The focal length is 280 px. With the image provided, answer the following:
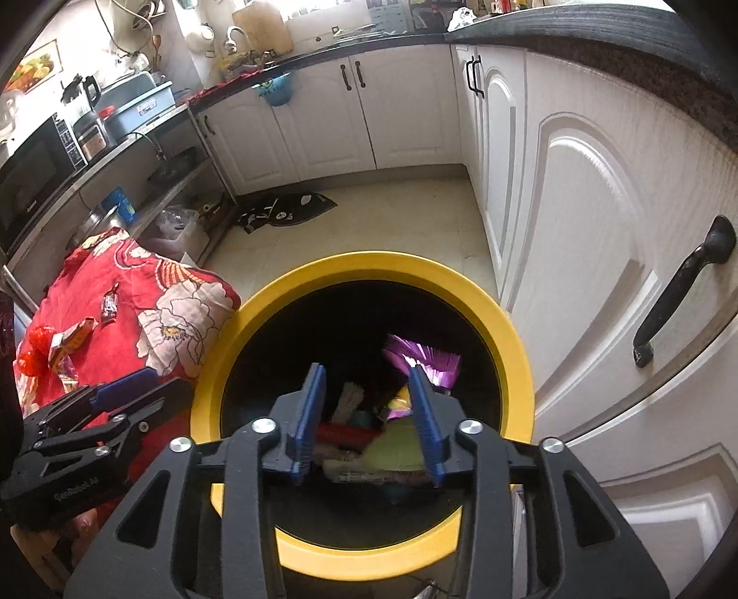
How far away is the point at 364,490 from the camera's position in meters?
0.301

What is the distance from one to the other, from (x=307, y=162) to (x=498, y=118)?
1039mm

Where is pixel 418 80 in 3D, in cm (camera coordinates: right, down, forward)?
(21.0, -90.2, 87.4)

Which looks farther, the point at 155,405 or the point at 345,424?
the point at 345,424

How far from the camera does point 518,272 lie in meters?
0.490

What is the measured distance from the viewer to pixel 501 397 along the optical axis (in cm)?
17.7

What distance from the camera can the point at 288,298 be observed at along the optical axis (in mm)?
271

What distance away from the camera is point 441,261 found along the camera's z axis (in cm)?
94.0

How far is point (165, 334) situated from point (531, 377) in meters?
0.281

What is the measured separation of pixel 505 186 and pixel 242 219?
52.86 inches

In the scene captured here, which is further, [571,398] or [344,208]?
[344,208]

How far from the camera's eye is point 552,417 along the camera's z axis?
287 millimetres

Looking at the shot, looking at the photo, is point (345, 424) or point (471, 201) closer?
point (345, 424)

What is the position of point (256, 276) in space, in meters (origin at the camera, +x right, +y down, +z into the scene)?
(-0.456, -0.110, 1.107)

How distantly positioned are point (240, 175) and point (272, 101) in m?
0.531

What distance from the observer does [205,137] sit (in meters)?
1.131

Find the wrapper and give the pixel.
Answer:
(424, 363)

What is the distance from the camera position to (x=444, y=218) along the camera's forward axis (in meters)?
1.074
